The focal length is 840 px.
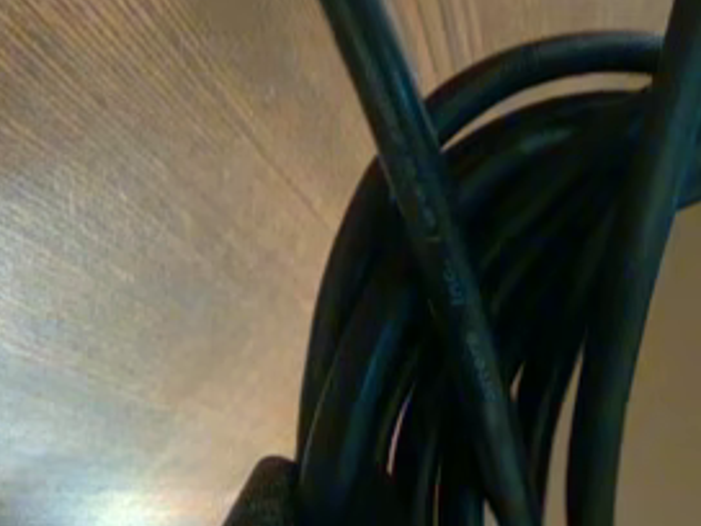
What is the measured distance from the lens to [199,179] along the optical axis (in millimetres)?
280

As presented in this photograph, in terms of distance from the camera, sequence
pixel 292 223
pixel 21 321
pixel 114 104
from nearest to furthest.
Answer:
1. pixel 114 104
2. pixel 21 321
3. pixel 292 223

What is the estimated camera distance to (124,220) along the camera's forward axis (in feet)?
0.877

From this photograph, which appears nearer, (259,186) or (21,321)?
(21,321)

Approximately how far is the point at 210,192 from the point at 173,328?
0.071 meters

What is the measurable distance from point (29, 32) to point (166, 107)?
0.056 m

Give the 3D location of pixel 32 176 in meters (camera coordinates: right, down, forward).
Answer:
(-0.087, -0.024, 0.225)

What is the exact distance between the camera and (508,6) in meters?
0.351

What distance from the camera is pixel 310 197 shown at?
1.120 feet

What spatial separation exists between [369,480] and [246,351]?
31.2 centimetres

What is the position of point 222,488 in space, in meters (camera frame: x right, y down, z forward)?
(-0.074, 0.130, 0.495)

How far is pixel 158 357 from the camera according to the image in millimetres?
340

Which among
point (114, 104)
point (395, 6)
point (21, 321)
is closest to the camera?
point (114, 104)

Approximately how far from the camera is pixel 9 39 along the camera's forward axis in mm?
191

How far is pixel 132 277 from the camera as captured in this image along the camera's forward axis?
29.1 centimetres

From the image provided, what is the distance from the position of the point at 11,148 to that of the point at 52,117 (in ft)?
0.043

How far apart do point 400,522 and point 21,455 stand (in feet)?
0.902

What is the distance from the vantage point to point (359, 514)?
0.263 ft

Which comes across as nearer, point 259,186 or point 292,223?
point 259,186

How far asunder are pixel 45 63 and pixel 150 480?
26.5cm

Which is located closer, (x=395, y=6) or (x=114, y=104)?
(x=114, y=104)

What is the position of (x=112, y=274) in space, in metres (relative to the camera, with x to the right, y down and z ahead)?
(-0.080, 0.004, 0.281)

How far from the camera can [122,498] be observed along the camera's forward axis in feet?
1.331
